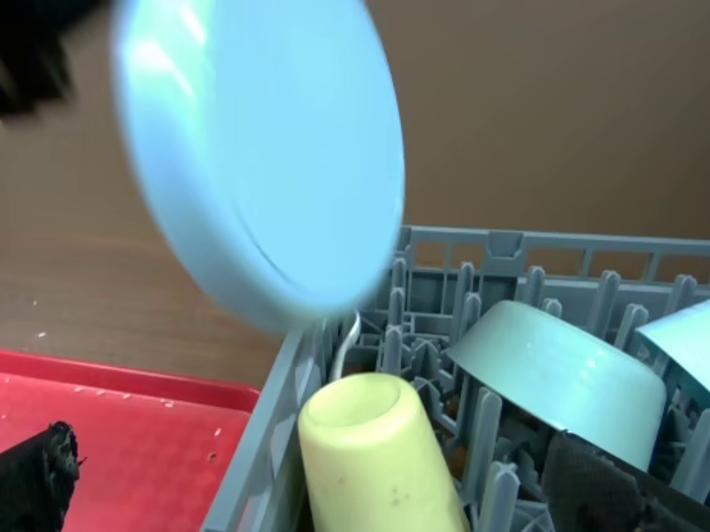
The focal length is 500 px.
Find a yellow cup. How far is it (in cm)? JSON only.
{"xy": [386, 506], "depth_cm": 20.6}
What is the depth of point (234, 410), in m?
0.379
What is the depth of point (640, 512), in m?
0.069
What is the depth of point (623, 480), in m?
0.073
